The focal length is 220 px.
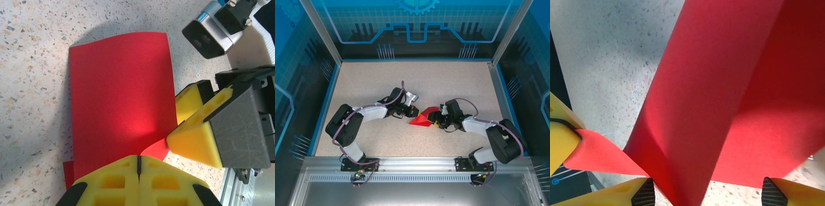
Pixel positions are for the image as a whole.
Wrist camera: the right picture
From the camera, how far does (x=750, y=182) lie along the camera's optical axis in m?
0.124

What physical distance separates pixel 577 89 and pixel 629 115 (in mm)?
299

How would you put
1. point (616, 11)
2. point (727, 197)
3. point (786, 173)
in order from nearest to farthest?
point (786, 173) < point (727, 197) < point (616, 11)

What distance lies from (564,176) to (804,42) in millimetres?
749

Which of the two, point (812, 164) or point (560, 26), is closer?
point (812, 164)

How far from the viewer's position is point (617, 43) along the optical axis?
248 mm

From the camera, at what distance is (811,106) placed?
0.086m

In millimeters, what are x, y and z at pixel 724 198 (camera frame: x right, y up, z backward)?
(26, -67, -153)

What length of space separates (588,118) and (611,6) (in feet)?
1.028

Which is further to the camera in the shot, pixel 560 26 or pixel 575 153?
pixel 560 26

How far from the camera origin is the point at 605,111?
0.359 meters

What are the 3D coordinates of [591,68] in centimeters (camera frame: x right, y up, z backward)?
(-15.0, 5.4, -36.3)

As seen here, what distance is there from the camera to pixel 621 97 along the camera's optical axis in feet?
0.914

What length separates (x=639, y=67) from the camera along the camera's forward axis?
0.217m

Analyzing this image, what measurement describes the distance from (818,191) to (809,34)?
5.6 centimetres

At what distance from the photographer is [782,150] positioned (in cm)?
10.2

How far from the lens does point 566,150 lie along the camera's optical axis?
11.2 centimetres
